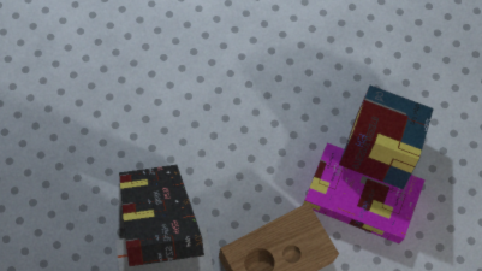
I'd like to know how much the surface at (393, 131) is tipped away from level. 24°
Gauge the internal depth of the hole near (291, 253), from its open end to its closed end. 0.004 m
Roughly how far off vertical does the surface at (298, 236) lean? 90°
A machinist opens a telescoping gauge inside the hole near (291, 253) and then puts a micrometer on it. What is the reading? 0.018 m
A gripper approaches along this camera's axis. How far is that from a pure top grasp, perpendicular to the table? 21°
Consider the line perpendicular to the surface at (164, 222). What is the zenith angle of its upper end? 56°
